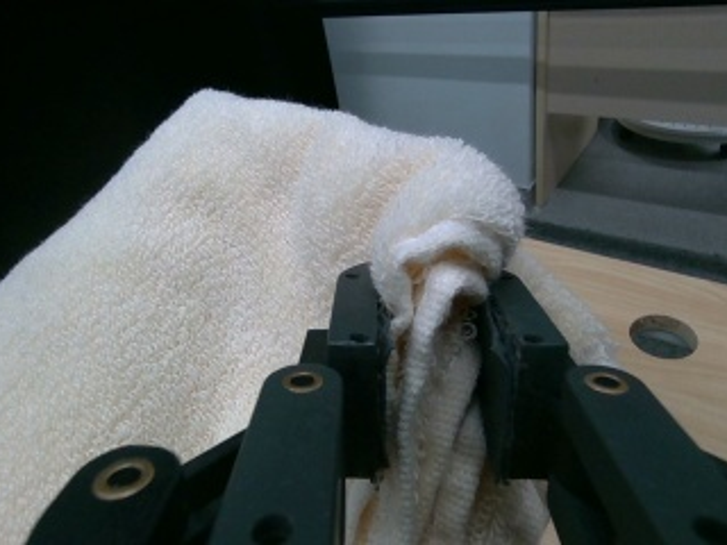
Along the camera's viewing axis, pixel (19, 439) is 109 mm out.
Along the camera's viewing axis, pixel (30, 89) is 945 mm out.
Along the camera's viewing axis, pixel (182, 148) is 163 mm out.
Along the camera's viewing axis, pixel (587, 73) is 1280 mm out.
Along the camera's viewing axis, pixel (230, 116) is 166 mm out.
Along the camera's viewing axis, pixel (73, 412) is 114 mm out.
